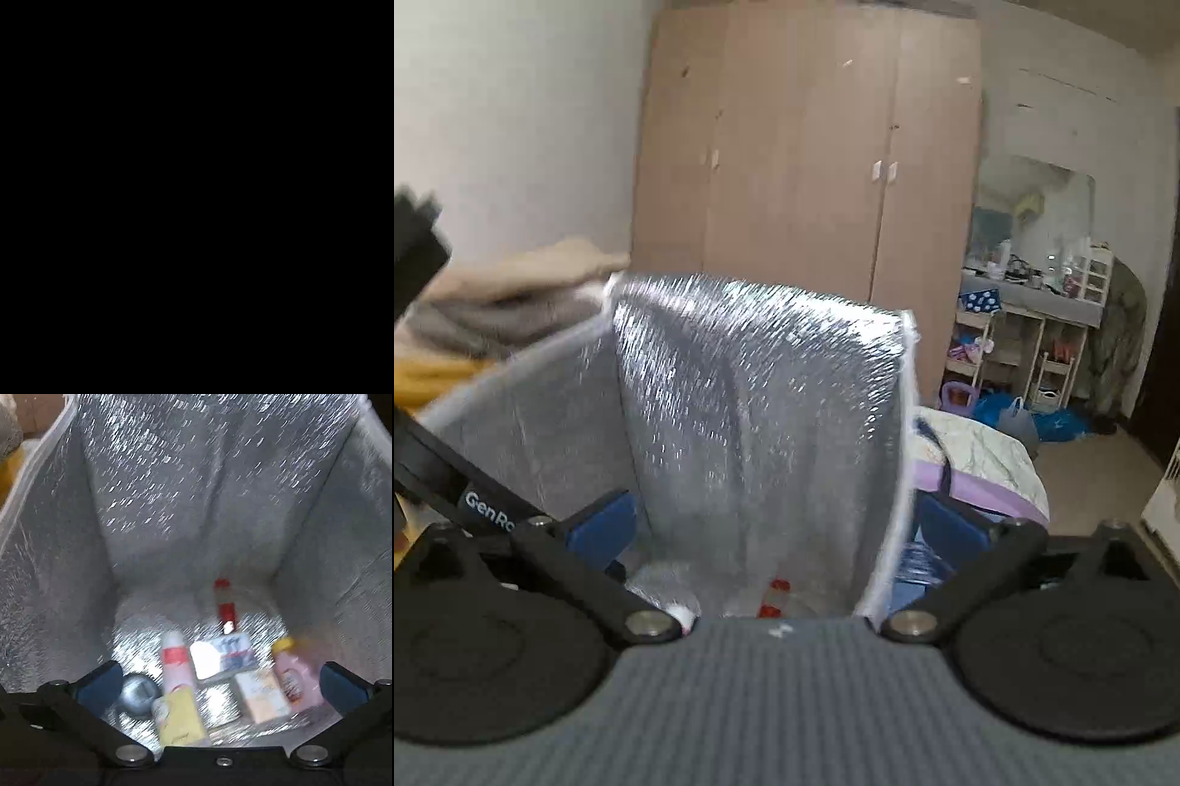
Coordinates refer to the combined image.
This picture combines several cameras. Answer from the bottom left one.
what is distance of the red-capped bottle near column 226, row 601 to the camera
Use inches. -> 18.1 in.
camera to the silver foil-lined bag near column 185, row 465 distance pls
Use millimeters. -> 276 mm.
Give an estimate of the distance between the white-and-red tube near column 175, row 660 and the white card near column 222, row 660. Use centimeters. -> 7.0 cm.
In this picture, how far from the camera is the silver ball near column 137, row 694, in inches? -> 14.1 in.
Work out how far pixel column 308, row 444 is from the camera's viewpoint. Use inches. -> 10.3 in.
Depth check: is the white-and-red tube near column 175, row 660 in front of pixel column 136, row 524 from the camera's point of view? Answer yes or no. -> No.
